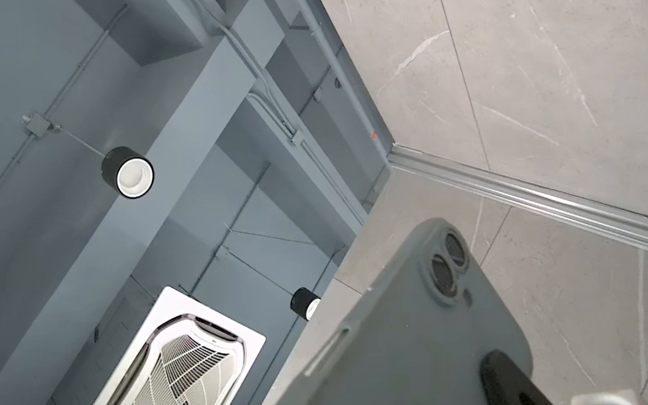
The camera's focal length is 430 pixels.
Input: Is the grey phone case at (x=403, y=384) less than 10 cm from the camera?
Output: No.
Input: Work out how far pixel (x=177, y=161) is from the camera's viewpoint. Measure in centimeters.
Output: Approx. 214.0 cm.
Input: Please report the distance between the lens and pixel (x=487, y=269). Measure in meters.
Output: Approx. 0.813 m.
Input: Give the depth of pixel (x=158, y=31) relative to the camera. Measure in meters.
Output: Approx. 2.298 m.
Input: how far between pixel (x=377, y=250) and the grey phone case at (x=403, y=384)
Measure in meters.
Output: Approx. 0.784 m.
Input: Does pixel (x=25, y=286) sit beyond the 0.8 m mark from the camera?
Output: Yes.
